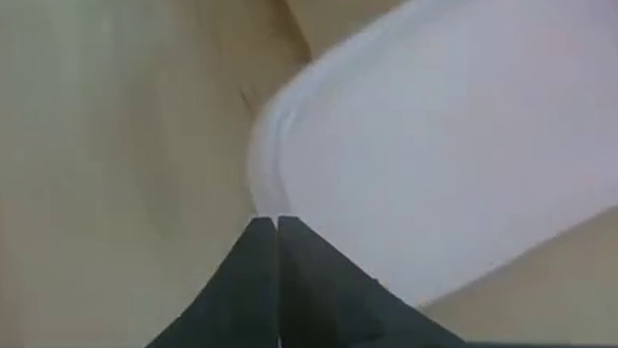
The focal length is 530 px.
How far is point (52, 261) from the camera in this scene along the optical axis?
0.545 feet

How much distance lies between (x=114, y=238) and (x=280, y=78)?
0.277ft

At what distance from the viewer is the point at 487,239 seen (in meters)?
0.18

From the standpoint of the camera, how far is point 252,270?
8.0 centimetres

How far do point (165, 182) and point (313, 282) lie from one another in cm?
11.5

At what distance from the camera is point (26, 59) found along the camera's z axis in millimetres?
194

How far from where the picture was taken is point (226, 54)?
20.3cm

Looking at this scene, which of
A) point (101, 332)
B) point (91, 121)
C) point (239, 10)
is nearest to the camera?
point (101, 332)

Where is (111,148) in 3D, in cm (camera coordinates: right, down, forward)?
(-7.2, -0.9, 18.3)

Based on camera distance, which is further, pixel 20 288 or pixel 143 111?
pixel 143 111

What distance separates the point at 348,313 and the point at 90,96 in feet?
0.52

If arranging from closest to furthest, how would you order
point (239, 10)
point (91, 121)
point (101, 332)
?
point (101, 332) < point (91, 121) < point (239, 10)

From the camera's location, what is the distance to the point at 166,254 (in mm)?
171

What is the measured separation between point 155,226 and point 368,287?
0.373ft

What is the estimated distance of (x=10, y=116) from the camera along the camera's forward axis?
0.605 ft

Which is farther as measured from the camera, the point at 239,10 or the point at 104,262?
the point at 239,10

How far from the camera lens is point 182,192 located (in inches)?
7.06

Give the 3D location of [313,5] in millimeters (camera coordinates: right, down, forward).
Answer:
(1, -69, 215)

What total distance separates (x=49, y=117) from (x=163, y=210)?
59 mm

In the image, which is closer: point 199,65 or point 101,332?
point 101,332

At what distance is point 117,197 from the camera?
177 millimetres

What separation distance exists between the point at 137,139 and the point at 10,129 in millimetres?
49

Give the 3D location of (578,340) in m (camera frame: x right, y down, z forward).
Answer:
(0.079, 0.049, 0.173)
